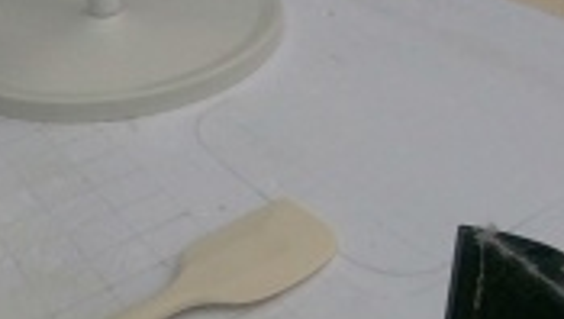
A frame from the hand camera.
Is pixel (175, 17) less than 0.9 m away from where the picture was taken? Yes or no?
Yes.

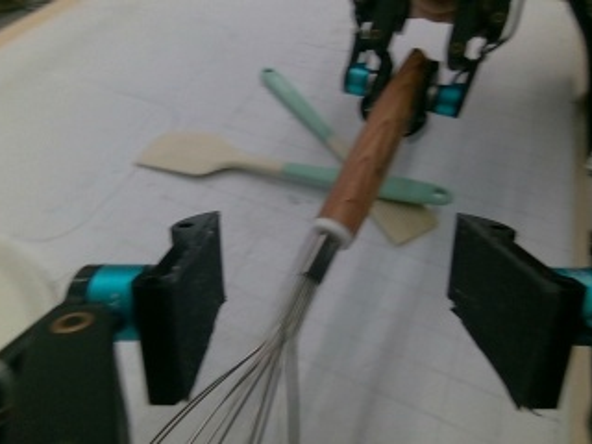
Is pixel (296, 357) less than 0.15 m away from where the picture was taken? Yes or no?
No.

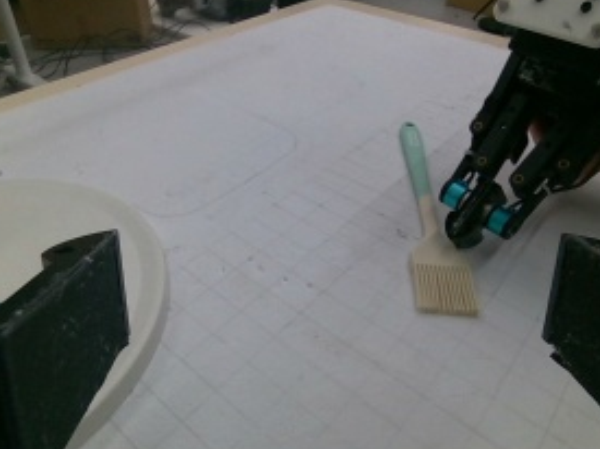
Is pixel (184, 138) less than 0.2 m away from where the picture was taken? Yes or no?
No.

